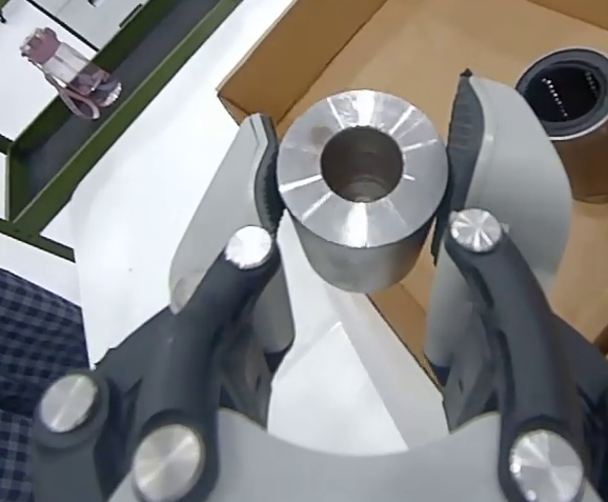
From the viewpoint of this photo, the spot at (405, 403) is 7.6 inches away.
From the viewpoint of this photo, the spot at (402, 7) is 15.1 inches away.
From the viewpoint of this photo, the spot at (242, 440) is 2.8 inches away.
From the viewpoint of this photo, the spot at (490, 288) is 3.2 inches away.
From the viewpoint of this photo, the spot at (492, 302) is 3.1 inches away.
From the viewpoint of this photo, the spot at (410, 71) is 14.1 inches away.
